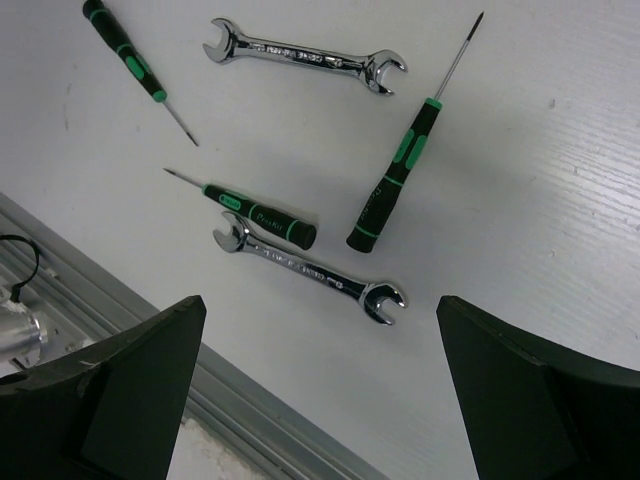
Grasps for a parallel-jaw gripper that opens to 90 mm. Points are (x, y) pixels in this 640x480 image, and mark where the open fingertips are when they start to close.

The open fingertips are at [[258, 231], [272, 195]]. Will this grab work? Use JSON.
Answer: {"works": true}

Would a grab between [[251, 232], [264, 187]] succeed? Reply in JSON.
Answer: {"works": true}

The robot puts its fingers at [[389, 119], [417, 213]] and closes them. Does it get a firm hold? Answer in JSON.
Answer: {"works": false, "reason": "slips"}

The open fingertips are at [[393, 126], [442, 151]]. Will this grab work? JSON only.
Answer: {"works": true}

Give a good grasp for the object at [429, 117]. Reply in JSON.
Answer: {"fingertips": [[371, 164], [422, 193]]}

